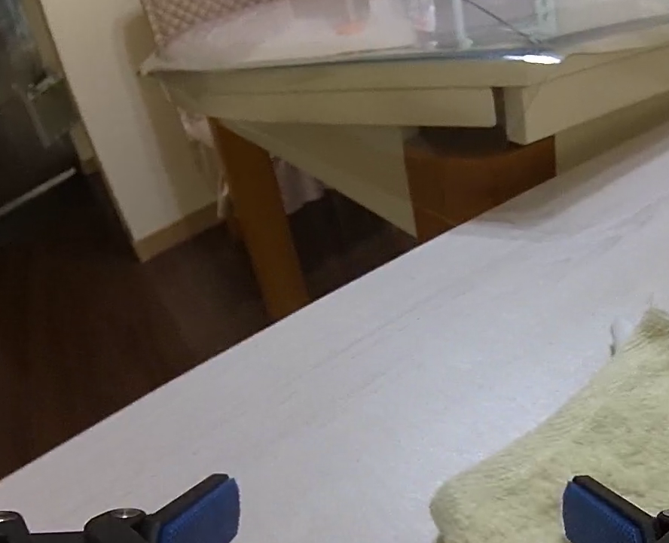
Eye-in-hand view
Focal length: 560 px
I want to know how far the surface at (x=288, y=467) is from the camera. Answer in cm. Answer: 22 centimetres from the camera.
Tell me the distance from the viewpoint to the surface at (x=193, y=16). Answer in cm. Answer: I'd estimate 143 centimetres.
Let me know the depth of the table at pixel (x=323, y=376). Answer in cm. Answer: Close to 26 centimetres.
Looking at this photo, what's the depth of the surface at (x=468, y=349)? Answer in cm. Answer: It's 25 centimetres away.
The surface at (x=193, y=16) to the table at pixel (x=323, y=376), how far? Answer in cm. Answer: 146 centimetres
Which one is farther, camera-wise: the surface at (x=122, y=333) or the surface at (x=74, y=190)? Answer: The farther one is the surface at (x=74, y=190).
